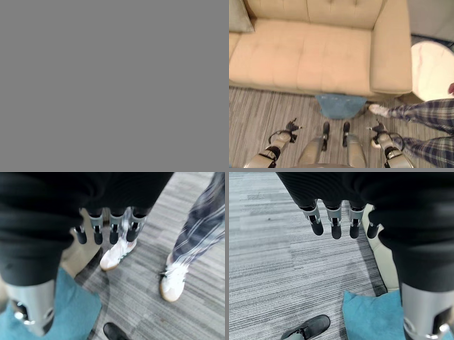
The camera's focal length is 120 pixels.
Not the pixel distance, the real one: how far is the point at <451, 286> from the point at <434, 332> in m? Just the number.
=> 0.031
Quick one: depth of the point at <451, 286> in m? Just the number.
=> 0.055
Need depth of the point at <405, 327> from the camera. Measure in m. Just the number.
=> 0.078
